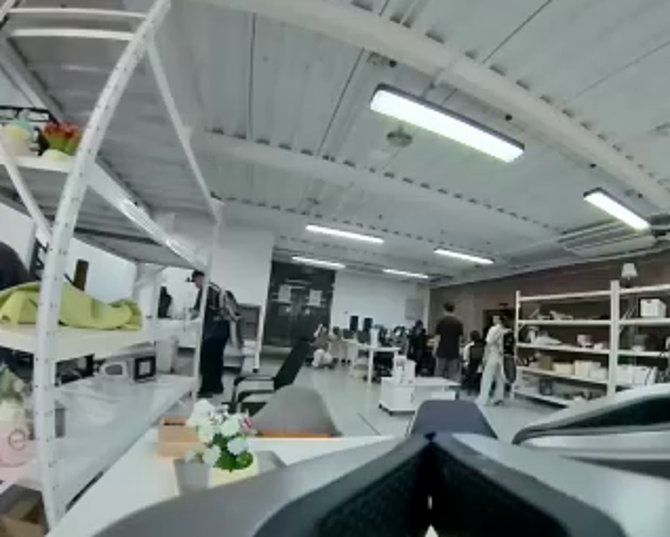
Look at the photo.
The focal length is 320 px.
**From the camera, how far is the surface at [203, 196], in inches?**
~81.4 in

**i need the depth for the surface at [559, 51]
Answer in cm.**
~139.1 cm

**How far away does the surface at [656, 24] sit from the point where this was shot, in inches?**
~35.6 in

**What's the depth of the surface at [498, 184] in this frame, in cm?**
~312.8 cm

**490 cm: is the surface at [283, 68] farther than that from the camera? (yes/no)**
No

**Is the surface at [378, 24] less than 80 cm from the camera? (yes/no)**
No

